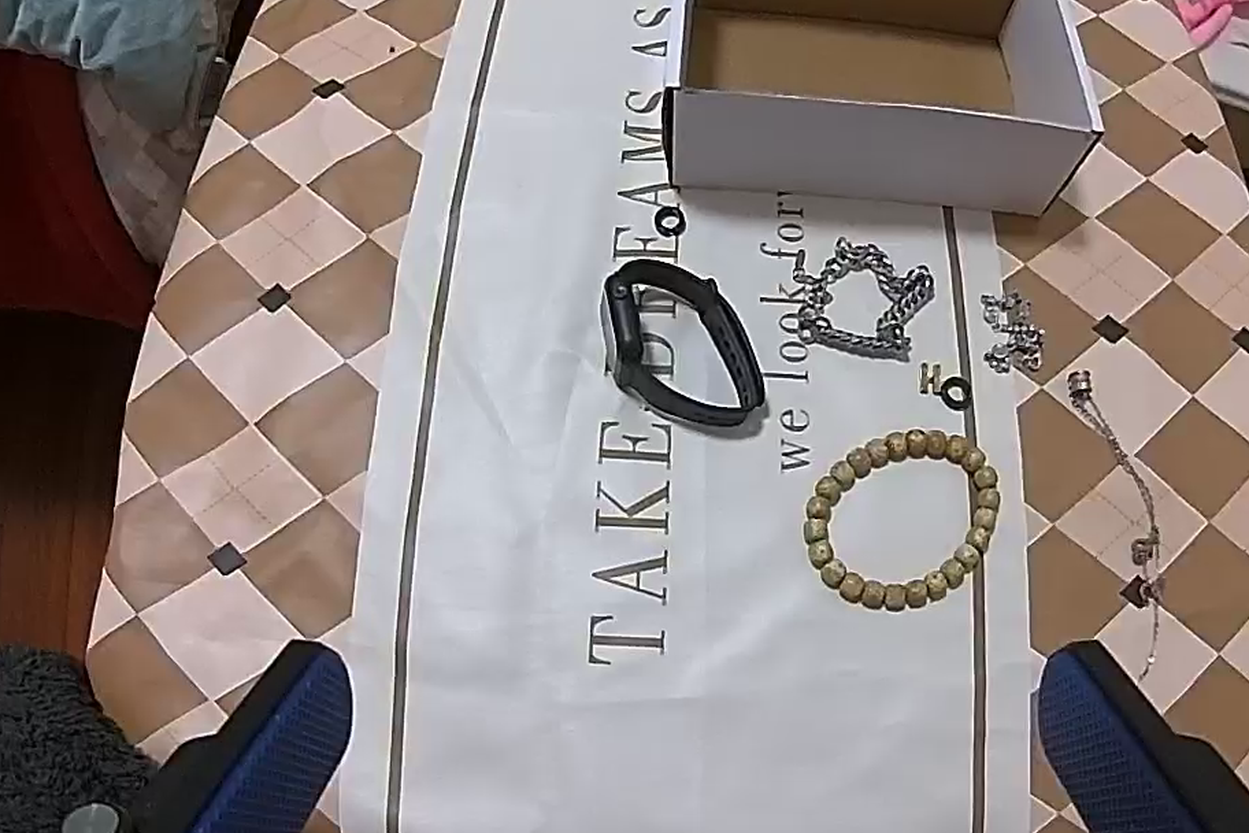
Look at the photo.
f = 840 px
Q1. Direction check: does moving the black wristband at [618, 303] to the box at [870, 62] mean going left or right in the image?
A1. right

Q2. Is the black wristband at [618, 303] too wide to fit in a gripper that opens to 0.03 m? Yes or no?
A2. yes

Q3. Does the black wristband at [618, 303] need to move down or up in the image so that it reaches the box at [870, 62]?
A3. up

